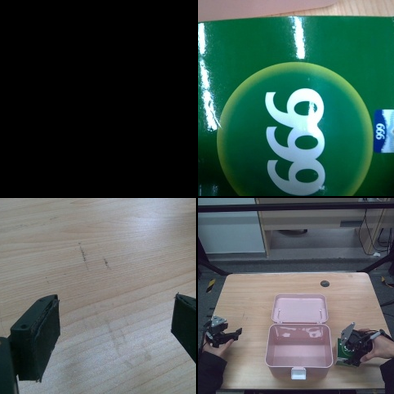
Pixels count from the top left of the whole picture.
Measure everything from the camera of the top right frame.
**Question:** How far is the point at (388,46) from me, looking through this camera? I need it in inches.
**Answer:** 3

**Question:** Distance of the point at (317,110) from the lens? I need it in inches.
**Answer:** 3

**Question:** Length of the straight line joining the point at (270,175) and the point at (292,101)? I need it in inches.
**Answer:** 1

**Question:** Tell me the distance between the camera and the point at (339,94). I need it in inches.
**Answer:** 3

**Question:** From where this photo was taken, how far away is the point at (370,51)? I need it in inches.
**Answer:** 3

